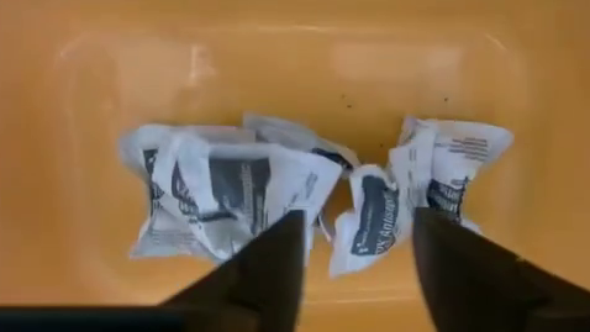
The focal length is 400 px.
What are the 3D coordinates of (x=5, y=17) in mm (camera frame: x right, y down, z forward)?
(-85, -44, 120)

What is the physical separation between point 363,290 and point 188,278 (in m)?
0.077

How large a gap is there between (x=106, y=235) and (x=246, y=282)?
0.123m

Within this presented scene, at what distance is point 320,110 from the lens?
15.3 centimetres

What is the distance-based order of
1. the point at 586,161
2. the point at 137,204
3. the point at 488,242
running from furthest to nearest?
1. the point at 137,204
2. the point at 586,161
3. the point at 488,242

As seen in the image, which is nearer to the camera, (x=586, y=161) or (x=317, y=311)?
(x=586, y=161)

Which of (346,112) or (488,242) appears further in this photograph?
(346,112)

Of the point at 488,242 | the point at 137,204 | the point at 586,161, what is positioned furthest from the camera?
the point at 137,204

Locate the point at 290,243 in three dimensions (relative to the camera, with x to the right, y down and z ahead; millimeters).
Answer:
(-1, 16, 83)

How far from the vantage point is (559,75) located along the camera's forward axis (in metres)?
0.138

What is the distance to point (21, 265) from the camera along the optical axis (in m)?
0.146

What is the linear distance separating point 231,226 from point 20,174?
77 millimetres

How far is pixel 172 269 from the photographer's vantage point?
0.568 feet

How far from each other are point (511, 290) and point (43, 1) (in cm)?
14.8

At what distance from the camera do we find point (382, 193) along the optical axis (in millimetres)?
127

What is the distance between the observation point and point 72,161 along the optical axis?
15.8 cm

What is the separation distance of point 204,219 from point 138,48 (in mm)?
66

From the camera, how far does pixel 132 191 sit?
162mm

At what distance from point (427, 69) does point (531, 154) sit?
55 mm

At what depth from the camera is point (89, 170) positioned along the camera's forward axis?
0.160m

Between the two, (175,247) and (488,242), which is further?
(175,247)

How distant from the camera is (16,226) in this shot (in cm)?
14.4

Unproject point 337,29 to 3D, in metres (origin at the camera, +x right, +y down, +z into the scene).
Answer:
(0.016, -0.050, 0.143)
